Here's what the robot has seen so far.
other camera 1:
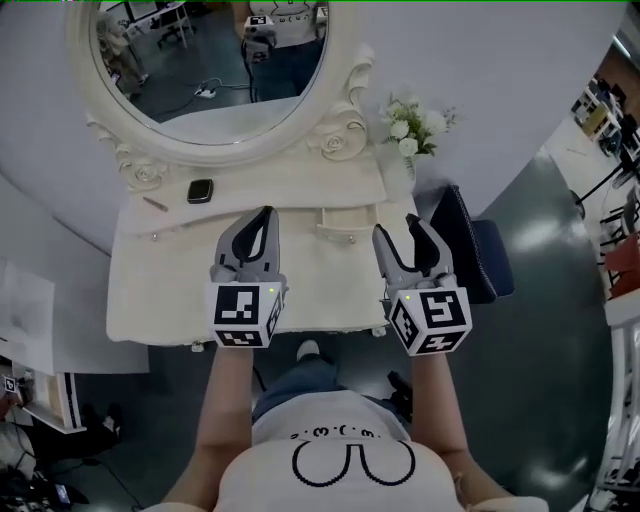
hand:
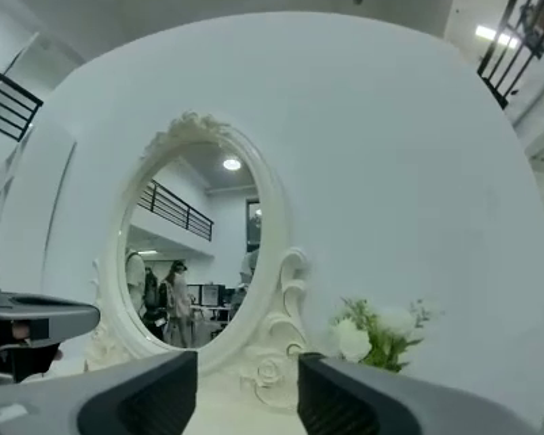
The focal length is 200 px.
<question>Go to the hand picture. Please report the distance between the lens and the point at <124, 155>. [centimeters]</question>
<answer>64.1 cm</answer>
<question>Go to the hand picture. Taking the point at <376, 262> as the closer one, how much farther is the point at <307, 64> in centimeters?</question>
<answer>23.8 cm</answer>
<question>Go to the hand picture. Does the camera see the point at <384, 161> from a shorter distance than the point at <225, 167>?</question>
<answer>Yep</answer>
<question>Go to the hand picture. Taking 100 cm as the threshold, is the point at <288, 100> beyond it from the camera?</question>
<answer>Nope</answer>
